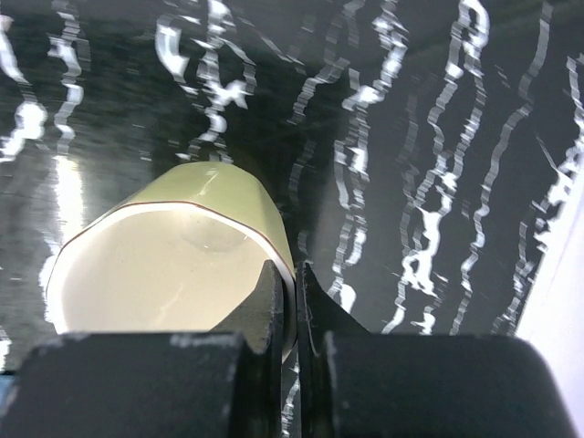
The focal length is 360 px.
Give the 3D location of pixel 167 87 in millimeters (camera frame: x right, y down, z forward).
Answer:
(-73, -78, 203)

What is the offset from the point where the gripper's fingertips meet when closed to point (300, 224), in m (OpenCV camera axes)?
(0.005, -0.018, 0.089)

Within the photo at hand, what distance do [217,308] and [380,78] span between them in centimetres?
16.3

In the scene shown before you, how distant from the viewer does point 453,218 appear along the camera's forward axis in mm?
251

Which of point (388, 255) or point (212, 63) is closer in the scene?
point (212, 63)

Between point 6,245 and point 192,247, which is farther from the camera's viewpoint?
point 6,245

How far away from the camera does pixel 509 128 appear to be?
237 millimetres

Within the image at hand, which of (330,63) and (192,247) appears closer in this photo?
(192,247)

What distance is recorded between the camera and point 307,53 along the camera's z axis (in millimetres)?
207

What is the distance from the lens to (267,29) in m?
0.201

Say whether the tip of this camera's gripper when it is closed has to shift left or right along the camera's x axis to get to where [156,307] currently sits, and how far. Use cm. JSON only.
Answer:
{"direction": "left", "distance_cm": 5.8}

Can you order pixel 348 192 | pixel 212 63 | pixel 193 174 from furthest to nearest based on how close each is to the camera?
pixel 348 192 > pixel 212 63 > pixel 193 174

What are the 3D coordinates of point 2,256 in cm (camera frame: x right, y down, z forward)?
(-18.3, 2.1, 22.0)

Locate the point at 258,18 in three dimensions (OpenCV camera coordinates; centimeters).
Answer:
(-2.1, -11.5, 19.9)

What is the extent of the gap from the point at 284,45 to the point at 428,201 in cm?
13.7

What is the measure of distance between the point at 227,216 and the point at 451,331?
0.238 metres

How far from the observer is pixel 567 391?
0.309 m

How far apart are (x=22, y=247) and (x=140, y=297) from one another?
0.130 m

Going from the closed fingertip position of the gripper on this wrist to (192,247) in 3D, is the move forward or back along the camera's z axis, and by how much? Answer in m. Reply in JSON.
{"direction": "forward", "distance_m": 0.041}

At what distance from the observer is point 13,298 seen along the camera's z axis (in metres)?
0.229

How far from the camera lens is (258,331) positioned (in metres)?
0.079

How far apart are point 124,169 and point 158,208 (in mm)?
125

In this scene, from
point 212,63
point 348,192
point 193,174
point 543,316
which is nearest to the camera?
point 193,174

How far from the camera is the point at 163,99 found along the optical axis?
0.205 m

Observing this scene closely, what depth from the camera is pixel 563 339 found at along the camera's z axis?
30.8 centimetres

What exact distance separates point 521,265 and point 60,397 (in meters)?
0.309

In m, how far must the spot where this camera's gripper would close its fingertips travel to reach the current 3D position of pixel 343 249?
0.105
